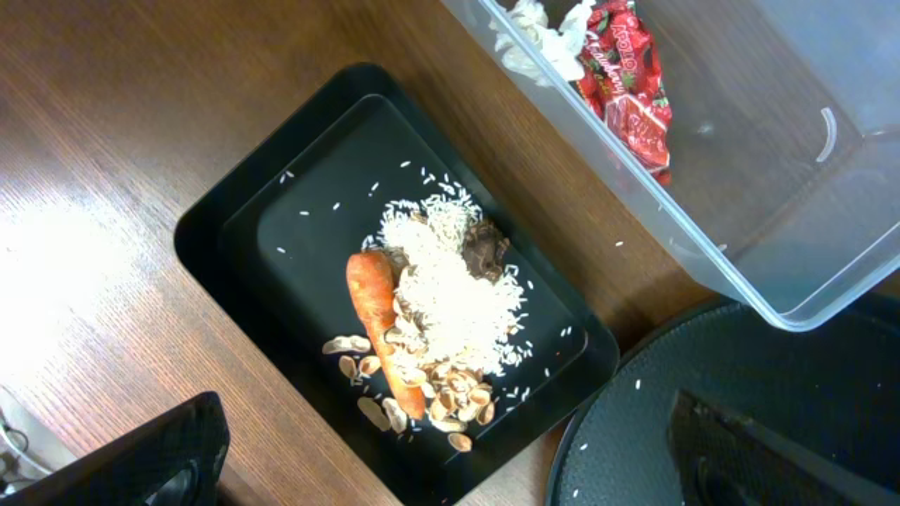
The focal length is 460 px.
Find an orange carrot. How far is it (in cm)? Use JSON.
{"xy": [370, 279], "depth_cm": 31.0}
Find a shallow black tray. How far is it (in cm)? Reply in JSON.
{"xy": [263, 253], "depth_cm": 33.6}
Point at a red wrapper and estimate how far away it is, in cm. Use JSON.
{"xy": [620, 86], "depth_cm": 31.5}
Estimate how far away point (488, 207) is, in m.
0.329
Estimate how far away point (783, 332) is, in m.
0.338
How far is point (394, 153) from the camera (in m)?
0.329
